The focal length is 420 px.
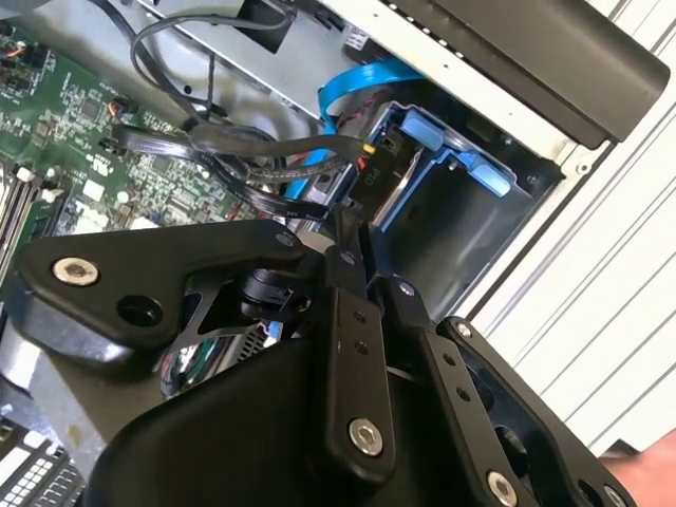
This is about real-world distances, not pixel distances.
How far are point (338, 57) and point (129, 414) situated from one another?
0.618 feet

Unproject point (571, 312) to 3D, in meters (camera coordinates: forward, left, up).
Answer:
(0.342, -0.194, -0.050)

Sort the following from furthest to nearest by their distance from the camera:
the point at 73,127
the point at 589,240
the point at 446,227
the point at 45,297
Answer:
the point at 589,240, the point at 73,127, the point at 446,227, the point at 45,297

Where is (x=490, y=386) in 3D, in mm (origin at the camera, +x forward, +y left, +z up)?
(106, -39, -34)

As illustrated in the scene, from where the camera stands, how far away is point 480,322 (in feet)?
1.15

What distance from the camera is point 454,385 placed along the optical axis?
0.09 m

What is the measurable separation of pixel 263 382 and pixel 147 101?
0.946 feet

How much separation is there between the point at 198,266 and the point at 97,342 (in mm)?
27

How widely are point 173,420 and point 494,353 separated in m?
0.09

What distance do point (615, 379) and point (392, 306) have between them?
0.35 metres

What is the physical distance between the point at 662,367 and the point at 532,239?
0.987ft

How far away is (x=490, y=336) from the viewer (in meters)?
0.35

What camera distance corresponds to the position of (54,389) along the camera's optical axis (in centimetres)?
6.4

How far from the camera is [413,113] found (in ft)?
0.52

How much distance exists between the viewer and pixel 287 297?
110 mm

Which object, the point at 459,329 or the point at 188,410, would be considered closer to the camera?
the point at 188,410

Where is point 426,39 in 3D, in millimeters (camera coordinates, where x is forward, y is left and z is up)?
(138, -30, 70)

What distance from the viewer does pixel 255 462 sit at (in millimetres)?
62

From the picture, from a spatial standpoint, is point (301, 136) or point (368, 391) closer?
point (368, 391)

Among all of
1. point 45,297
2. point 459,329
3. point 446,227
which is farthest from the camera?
point 446,227

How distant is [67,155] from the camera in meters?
0.30

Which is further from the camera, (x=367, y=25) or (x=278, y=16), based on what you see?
(x=278, y=16)

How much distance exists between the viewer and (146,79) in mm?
288
